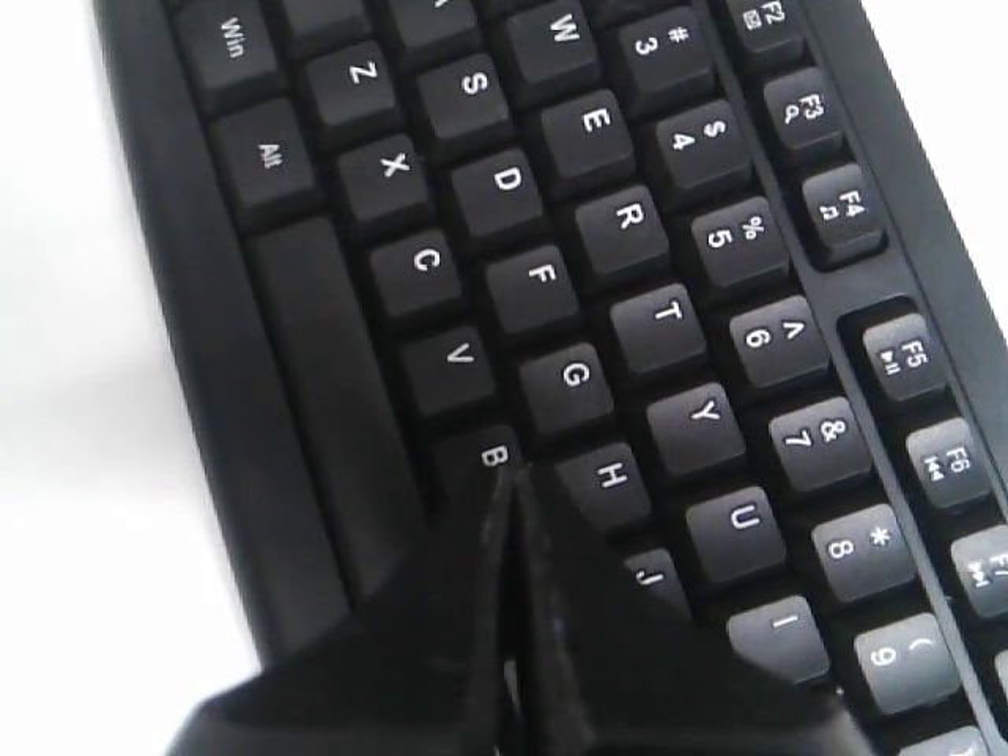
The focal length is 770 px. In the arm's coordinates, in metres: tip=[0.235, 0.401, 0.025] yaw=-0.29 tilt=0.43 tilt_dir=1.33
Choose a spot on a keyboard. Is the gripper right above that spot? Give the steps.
Keyboard: pixel (635, 248)
Where the gripper would land: (511, 544)
Gap right in the image: about 0.021 m
Gap up in the image: about 0.052 m
Image right, in the arm's axes = (cos(yaw), sin(yaw)) = (cos(-0.29), sin(-0.29)) = (0.958, -0.286)
Image up, in the arm's axes = (-sin(yaw), cos(yaw)) = (0.286, 0.958)
Move = gap right * image right + gap up * image up = 0.021 * (0.958, -0.286) + 0.052 * (0.286, 0.958) = (0.035, 0.044) m
Goal = tip + move = (0.235, 0.401) + (0.035, 0.044) = (0.270, 0.445) m
Length of the move = sqrt(0.035^2 + 0.044^2) = 0.056 m
Lined up (within 0.02 m)? 0.056 >= 0.02, so no
